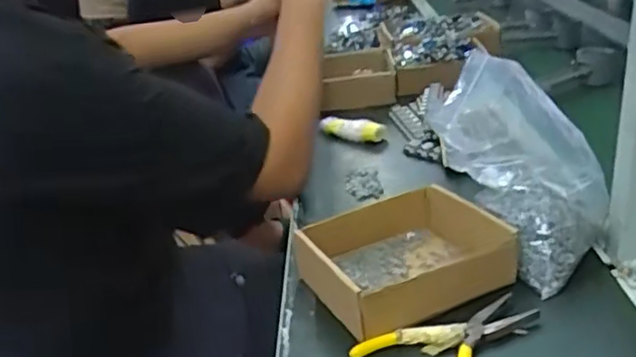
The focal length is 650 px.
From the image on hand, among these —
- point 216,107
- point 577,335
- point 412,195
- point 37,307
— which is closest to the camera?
point 577,335

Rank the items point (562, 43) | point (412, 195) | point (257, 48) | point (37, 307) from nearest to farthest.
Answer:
point (412, 195) < point (37, 307) < point (562, 43) < point (257, 48)

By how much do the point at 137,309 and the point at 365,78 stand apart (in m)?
0.542

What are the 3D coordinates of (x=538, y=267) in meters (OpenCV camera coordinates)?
(0.199, 0.081, 0.589)

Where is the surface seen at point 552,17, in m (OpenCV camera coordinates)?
(0.502, -0.345, 1.398)

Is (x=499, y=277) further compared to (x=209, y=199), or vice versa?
(x=209, y=199)

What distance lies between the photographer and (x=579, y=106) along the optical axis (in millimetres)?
1087

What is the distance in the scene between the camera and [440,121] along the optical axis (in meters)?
0.618

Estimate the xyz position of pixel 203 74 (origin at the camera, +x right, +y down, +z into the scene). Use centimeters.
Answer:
(-20.8, -18.8, 118.2)

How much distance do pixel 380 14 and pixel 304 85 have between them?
1.120m

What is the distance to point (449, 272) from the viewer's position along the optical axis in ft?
1.816

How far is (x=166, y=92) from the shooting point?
73.7cm

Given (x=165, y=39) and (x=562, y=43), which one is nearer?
(x=165, y=39)

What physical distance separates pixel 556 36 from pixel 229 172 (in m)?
0.878

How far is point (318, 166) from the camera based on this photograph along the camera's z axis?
0.994 meters

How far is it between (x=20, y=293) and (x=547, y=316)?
64.5 cm

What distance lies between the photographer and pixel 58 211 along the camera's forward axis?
773 millimetres

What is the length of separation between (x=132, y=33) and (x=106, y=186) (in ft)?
1.586

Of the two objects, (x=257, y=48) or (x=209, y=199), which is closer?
(x=209, y=199)

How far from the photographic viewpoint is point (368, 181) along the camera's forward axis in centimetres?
85.0

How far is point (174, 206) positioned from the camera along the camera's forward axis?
31.44 inches

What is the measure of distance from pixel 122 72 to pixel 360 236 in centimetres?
31.5

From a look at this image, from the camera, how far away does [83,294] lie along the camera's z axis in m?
0.862
